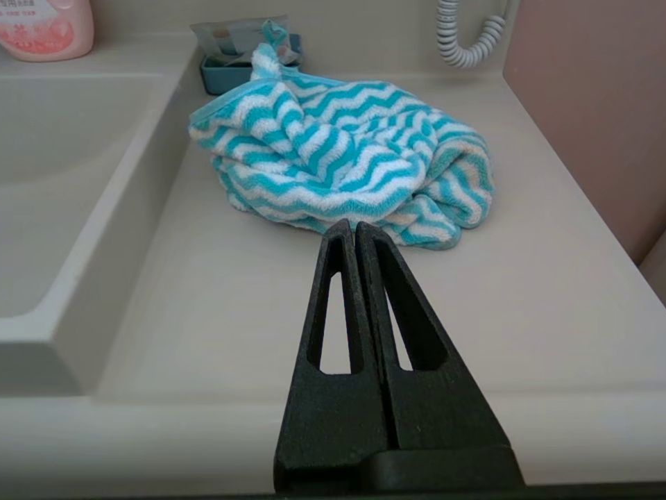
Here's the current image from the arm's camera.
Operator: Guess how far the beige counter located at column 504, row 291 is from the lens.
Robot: 321 millimetres
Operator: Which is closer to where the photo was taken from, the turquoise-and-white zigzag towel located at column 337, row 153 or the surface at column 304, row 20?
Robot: the turquoise-and-white zigzag towel located at column 337, row 153
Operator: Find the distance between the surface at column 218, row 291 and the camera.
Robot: 333 millimetres
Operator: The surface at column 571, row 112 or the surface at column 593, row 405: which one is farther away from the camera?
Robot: the surface at column 571, row 112
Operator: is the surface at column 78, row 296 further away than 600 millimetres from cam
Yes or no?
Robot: no
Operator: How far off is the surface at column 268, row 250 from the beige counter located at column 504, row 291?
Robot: 182 millimetres
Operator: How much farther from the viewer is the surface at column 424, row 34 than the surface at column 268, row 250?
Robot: 144 millimetres
